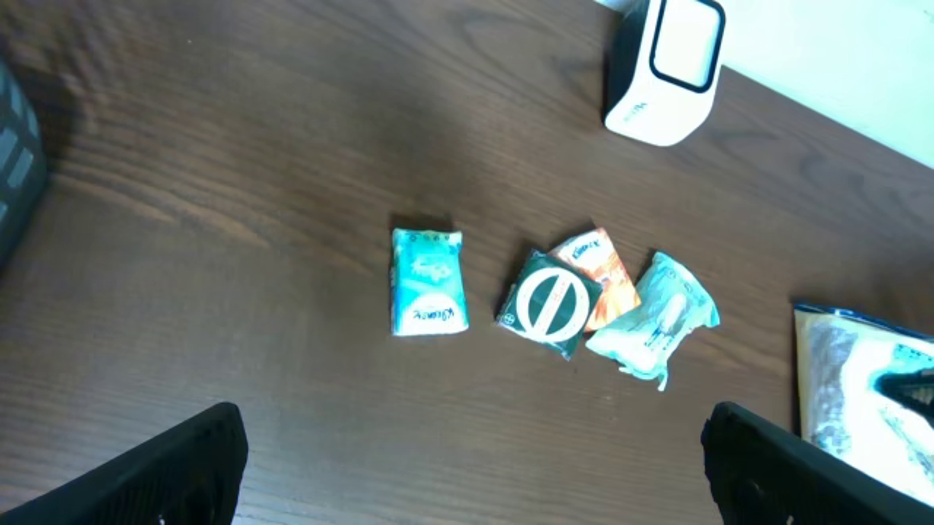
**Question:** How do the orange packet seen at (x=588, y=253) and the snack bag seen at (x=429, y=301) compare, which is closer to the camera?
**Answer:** The snack bag

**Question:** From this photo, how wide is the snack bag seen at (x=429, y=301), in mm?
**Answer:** 49 millimetres

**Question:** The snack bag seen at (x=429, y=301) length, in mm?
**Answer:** 72 millimetres

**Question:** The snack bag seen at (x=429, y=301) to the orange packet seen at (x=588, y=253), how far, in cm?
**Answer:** 14.3 centimetres

